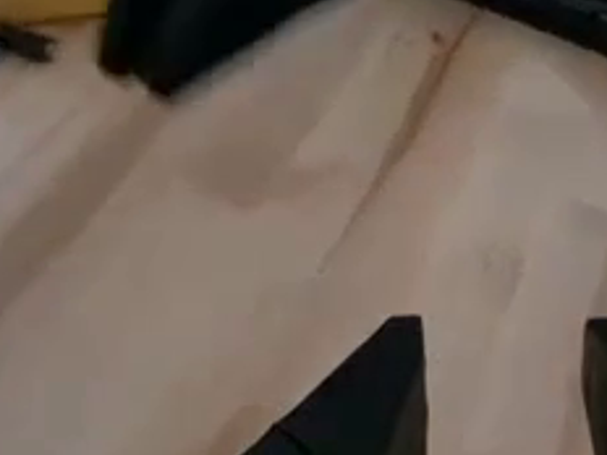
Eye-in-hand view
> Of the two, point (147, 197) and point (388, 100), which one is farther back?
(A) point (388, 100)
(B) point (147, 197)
A
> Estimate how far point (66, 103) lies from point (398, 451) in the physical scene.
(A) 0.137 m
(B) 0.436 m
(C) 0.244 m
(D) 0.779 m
B
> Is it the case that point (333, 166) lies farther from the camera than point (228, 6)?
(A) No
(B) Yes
B
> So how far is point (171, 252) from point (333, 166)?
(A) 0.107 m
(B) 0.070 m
A
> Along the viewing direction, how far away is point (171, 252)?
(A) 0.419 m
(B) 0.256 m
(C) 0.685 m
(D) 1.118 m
A
